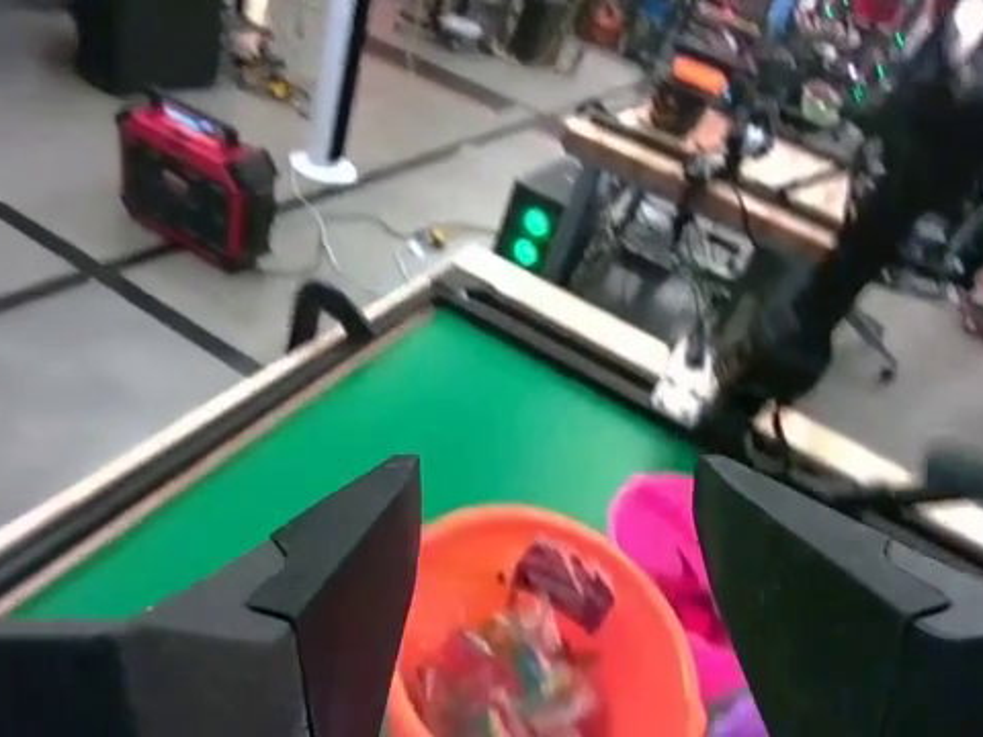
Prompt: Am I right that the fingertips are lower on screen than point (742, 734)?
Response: No.

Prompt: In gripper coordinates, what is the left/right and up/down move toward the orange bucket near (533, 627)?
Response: Move the gripper 0.5 cm right and 21.6 cm down.

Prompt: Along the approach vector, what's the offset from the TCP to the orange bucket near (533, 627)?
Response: Around 21.7 cm to go.

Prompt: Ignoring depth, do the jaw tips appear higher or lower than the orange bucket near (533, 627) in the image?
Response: The jaw tips are higher in the image.

